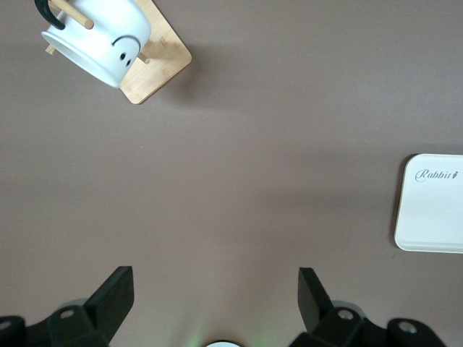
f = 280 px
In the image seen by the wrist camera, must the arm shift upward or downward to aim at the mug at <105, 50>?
Up, as the camera sees it.
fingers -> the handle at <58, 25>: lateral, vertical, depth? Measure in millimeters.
171 millimetres to the left, 207 millimetres up and 141 millimetres forward in the gripper frame.
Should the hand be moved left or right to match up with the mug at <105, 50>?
Confirmed: left.
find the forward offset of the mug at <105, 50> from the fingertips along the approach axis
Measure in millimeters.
158 millimetres from the fingertips.
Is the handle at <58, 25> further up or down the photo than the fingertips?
The handle at <58, 25> is further up in the photo.
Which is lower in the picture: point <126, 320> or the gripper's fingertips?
Point <126, 320> is lower in the picture.
